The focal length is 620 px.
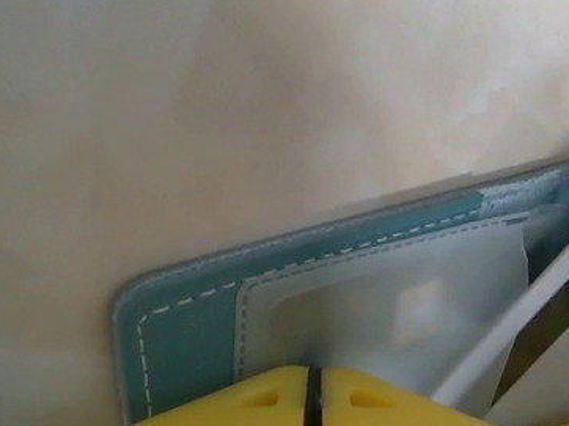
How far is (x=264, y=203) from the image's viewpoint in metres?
0.080

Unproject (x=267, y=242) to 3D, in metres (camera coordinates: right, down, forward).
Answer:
(-0.002, 0.004, 0.083)

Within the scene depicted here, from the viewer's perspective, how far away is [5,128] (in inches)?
2.36

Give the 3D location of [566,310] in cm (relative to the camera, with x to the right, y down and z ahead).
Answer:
(5.1, 1.8, 11.2)

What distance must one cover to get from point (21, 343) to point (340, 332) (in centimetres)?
4.7

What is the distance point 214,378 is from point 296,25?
0.050 m

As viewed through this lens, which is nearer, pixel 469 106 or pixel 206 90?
pixel 206 90

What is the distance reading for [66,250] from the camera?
7.0 centimetres

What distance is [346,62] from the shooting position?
0.075 m

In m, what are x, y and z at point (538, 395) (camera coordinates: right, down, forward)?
(0.051, 0.036, 0.124)

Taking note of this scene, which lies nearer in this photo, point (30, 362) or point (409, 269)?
point (30, 362)

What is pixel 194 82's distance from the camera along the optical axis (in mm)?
67

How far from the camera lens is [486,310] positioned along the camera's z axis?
113mm

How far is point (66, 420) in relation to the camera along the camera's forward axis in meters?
0.082

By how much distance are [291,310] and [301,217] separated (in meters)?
0.015

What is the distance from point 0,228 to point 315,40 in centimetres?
4.0

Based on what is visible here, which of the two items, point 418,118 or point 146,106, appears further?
point 418,118

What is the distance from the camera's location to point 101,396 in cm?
8.3

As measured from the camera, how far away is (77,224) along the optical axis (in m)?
0.069

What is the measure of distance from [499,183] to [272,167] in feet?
0.143

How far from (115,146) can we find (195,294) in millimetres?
24
